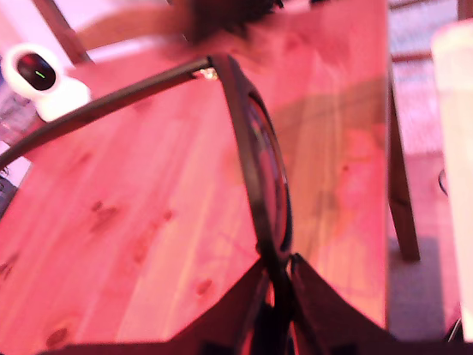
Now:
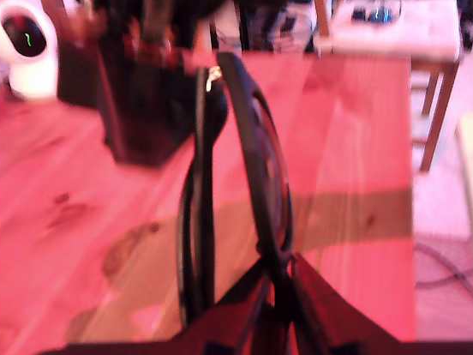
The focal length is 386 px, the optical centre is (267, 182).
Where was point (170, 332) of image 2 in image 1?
[188, 298]
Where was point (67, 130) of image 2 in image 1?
[92, 145]
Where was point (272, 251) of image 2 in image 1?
on the gripper
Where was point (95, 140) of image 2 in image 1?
[114, 149]
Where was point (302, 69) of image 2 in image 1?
[282, 29]
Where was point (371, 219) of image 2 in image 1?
[346, 168]
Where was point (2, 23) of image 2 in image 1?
[16, 67]
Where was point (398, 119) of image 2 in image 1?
[374, 58]
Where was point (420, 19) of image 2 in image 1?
out of view
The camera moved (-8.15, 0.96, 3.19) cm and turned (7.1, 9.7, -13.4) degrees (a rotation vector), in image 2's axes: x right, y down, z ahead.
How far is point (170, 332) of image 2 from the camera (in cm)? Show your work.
Same point in image 1: (188, 298)
Lens distortion: small
Without the rotation = (188, 298) rotated by (-7.1, -9.7, 13.4) degrees = (78, 328)
Parallax in x = 78 − 170 = -92 px
Pixels from centre = 78 − 267 = -189 px
Depth = (focal length × move right − pixels from centre × move ahead) / parallax = (386 × (-8.15) − (-189) × 3.19) / (-92) = (-3145.9 − (-602.91)) / (-92) = -2542.99 / (-92) = 27.6 cm
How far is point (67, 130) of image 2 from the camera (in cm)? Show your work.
Same point in image 1: (92, 145)
Lens distortion: small
Without the rotation = (92, 145) rotated by (-7.1, -9.7, 13.4) degrees = (18, 140)
Parallax in x = 18 − 67 = -49 px
Pixels from centre = 18 − 267 = -249 px
Depth = (focal length × move right − pixels from centre × move ahead) / parallax = (386 × (-8.15) − (-249) × 3.19) / (-49) = (-3145.9 − (-794.31)) / (-49) = -2351.59 / (-49) = 48.0 cm
